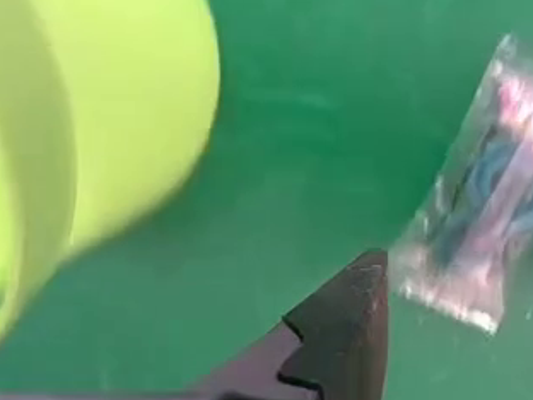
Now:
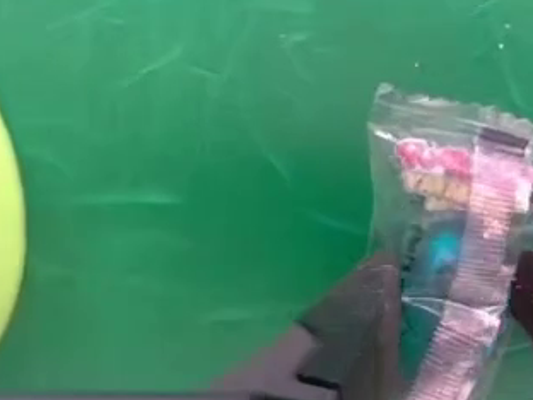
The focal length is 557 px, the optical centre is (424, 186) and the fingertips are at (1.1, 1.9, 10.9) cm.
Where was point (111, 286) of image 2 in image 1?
[267, 161]
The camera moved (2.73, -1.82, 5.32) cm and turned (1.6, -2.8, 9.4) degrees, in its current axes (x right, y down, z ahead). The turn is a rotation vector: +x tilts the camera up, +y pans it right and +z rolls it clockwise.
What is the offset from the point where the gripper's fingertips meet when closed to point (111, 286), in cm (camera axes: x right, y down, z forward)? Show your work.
Match in image 1: (267, 161)
Lens distortion: small
With the camera's turn undone = (267, 161) rotated by (-1.6, 2.8, -9.4) degrees = (295, 200)
Shift in x = 295 - 111 = 184 px
Pixels from centre = 295 - 424 = -129 px
Depth = (focal length * move right - pixels from centre * move ahead) / shift = (557 * 2.73 - (-129) * 5.32) / 184 = (1520.61 - (-686.28)) / 184 = 2206.89 / 184 = 12.0 cm
Right of the camera = (x - centre x) * depth / focal length = (111 - 424) * 12.0 / 557 = -6.7 cm
Down from the camera = (y - centre y) * depth / focal length = (286 - 186) * 12.0 / 557 = 2.2 cm
From the fingertips = (right, down, depth) - fingertips = (-6.7, 2.2, 12.0) - (1.1, 1.9, 10.9) = (-7.8, 0.3, 1.1) cm
Would closing now pinch that exact spot? no
